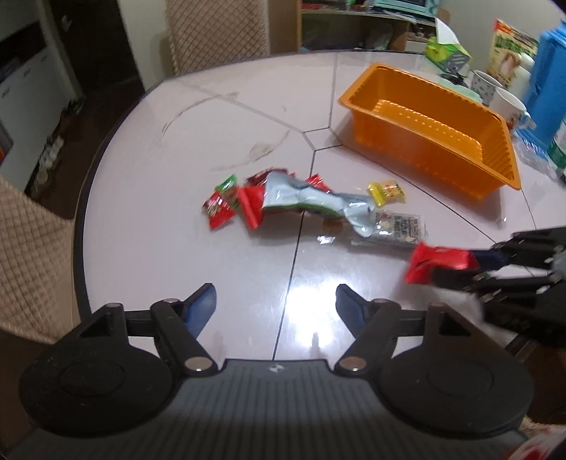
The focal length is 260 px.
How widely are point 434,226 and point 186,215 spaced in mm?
296

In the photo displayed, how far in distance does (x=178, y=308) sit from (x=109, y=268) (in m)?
0.226

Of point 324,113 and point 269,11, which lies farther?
point 269,11

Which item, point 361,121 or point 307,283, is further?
point 361,121

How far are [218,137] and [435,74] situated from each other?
62.5cm

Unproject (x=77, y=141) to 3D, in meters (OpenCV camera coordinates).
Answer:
(-1.674, -0.695, 1.685)

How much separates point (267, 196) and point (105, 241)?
21.2cm

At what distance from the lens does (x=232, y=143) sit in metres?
0.368

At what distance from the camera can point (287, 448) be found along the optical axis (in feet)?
0.114

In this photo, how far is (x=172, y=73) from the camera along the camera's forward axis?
119.6cm

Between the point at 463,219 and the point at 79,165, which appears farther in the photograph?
the point at 79,165

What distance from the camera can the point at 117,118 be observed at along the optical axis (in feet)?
5.864

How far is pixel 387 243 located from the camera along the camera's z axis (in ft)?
0.817

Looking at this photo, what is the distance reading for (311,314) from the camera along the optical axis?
23.0 centimetres

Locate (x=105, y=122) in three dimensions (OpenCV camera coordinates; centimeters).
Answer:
(-144.3, -85.3, 177.9)

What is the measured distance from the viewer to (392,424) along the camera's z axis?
0.038 metres

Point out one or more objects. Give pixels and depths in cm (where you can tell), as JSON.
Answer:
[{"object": "green tissue box", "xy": [448, 53], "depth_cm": 51.6}, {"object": "orange tray", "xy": [368, 88], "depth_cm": 37.1}, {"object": "small yellow packet", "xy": [387, 191], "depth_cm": 29.1}, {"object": "blue box", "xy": [552, 81]}, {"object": "long silver-grey bag", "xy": [311, 198], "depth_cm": 25.3}]

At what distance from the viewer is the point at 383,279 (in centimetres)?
24.4
